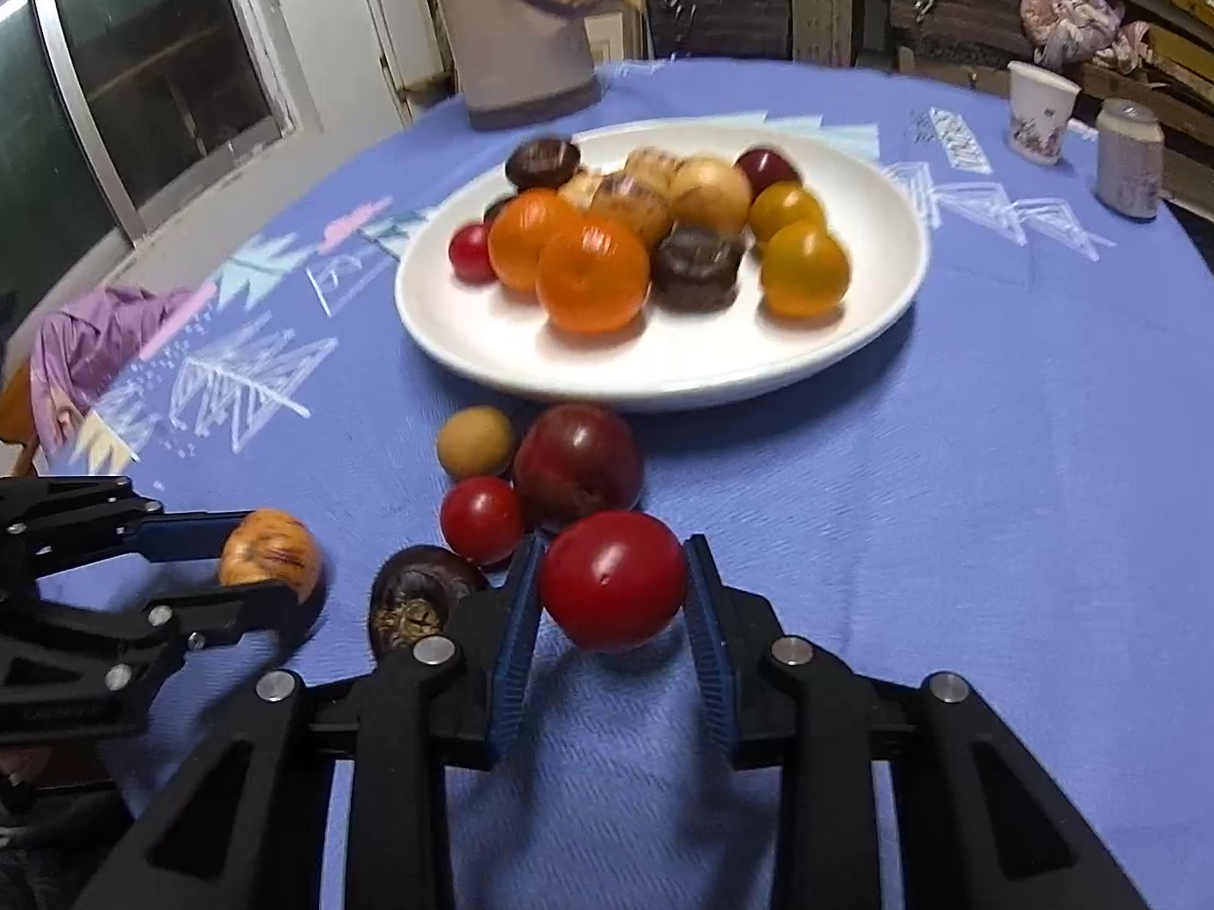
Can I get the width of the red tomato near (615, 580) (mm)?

It measures about 32 mm.

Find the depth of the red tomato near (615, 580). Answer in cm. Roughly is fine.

10 cm or so.

